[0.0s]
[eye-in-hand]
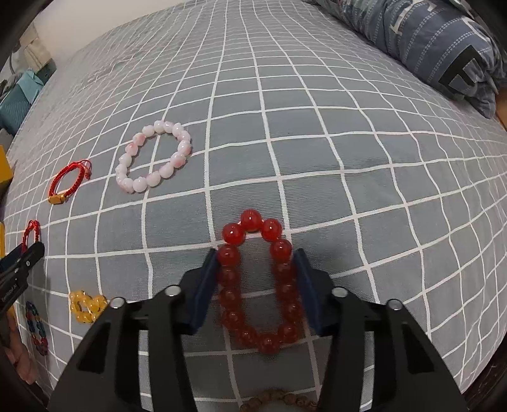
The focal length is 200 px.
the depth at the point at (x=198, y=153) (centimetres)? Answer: 14.4
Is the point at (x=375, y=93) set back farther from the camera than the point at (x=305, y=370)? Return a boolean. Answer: true
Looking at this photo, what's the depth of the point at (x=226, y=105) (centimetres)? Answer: 16.8
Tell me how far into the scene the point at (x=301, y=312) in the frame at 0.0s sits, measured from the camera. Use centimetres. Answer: 9.8
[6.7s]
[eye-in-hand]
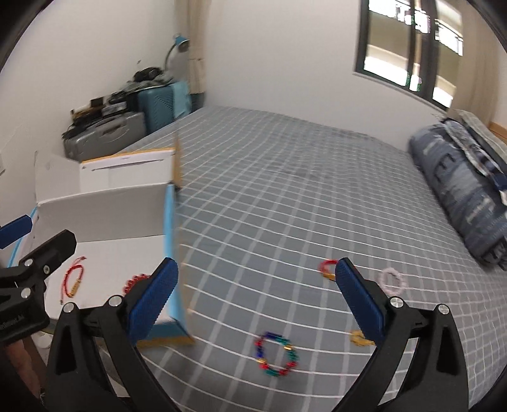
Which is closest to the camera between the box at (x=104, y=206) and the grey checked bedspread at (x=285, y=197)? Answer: box
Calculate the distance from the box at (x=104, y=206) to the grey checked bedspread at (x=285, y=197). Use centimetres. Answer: 43.9
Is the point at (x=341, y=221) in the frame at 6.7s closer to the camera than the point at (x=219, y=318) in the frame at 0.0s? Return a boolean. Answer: false
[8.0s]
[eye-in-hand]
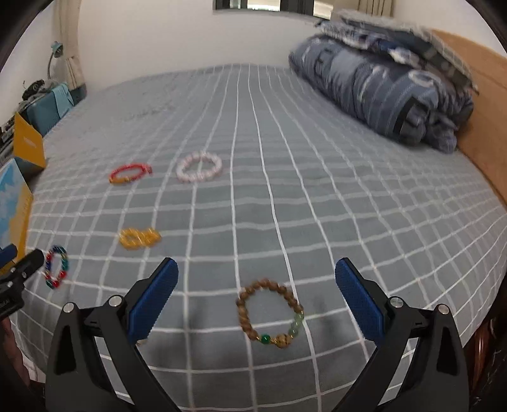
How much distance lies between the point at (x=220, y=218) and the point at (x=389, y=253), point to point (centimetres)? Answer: 20.5
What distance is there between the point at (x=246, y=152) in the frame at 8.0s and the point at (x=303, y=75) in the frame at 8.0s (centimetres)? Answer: 84.6
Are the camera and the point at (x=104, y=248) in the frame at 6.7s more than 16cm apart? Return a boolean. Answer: true
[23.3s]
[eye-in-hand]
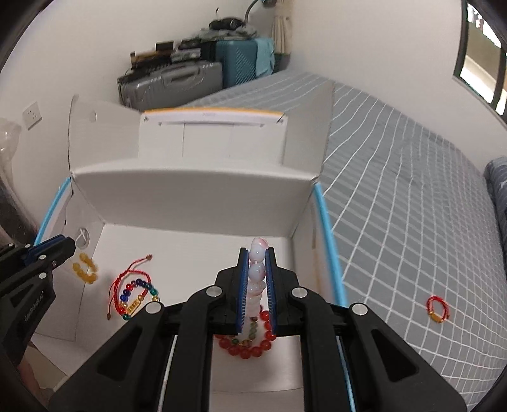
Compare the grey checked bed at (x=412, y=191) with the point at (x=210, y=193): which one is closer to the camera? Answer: point at (x=210, y=193)
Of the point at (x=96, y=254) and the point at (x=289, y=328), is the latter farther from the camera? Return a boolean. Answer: false
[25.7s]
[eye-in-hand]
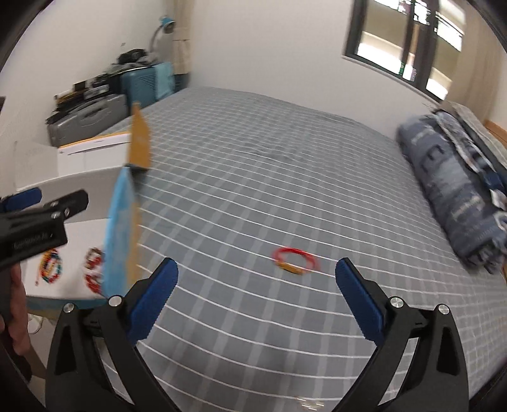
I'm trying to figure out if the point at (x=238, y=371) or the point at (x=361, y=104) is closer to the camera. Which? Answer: point at (x=238, y=371)
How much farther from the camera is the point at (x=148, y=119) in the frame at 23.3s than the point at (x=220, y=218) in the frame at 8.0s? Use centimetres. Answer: 14.7
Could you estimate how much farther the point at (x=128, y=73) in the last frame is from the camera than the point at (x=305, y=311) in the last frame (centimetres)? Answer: 42.4
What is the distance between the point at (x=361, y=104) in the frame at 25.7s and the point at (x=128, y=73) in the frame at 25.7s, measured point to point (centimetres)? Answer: 132.9
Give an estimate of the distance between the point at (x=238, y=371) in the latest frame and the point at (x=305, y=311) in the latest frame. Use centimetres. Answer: 13.6
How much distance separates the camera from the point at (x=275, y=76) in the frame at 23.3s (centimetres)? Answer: 88.4
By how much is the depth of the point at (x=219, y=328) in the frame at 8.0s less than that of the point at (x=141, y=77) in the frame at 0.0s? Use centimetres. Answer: 9.6
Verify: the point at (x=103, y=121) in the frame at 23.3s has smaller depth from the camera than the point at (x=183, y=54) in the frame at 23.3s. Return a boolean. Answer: true
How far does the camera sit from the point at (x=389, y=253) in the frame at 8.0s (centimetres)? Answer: 19.0
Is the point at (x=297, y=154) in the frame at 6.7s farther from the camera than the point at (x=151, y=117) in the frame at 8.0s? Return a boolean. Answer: true
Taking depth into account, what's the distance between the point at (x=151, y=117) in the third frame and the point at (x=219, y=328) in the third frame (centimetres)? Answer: 60.9
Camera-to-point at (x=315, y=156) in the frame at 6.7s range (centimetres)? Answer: 80.5
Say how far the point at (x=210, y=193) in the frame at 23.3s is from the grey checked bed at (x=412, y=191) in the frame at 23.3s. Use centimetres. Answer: 54.1
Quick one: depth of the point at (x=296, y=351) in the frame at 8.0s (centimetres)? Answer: 12.1
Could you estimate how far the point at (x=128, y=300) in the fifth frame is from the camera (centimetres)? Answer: 6.4
